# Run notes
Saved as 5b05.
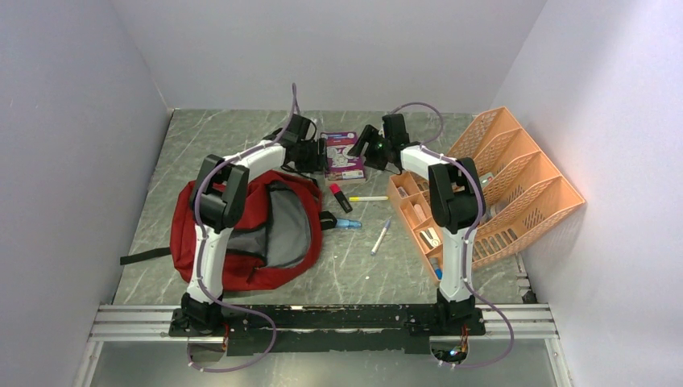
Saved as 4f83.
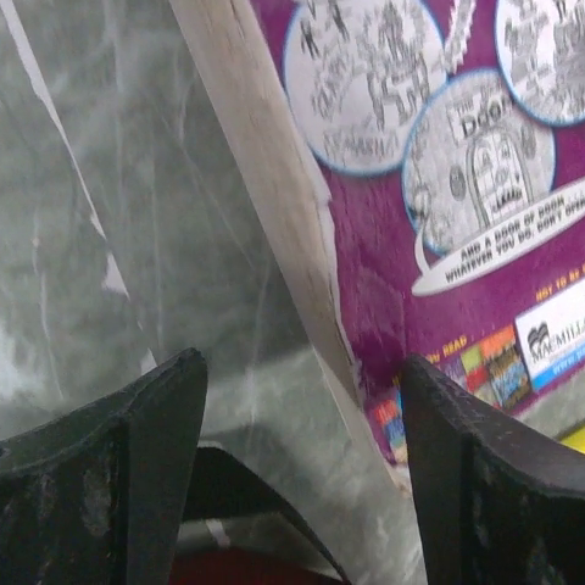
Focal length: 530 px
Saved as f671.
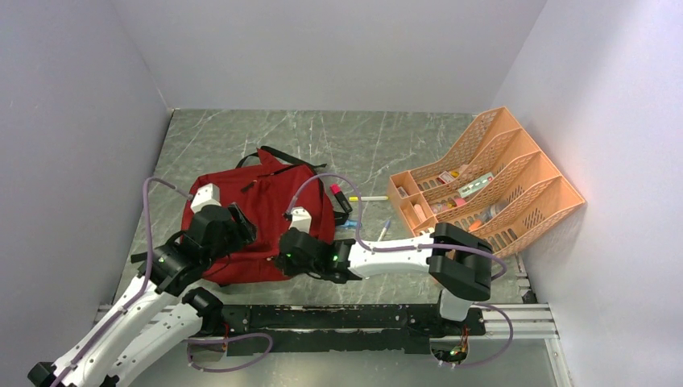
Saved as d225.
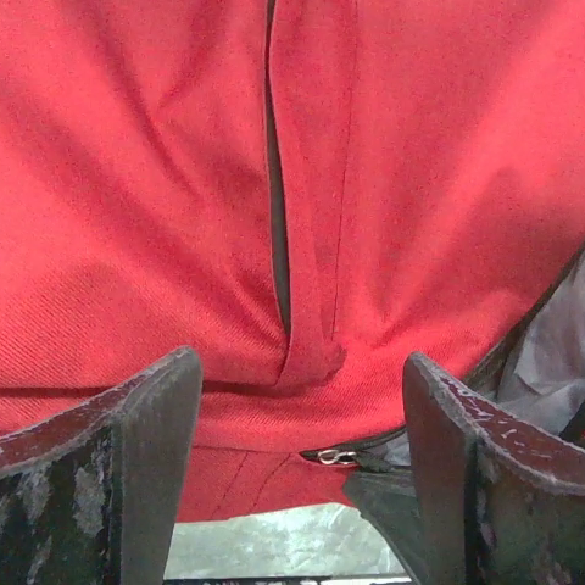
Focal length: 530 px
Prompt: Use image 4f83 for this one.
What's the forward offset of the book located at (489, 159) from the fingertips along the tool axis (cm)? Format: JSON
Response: {"result_cm": 3.3}

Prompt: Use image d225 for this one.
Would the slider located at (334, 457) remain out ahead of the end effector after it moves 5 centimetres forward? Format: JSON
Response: {"result": false}

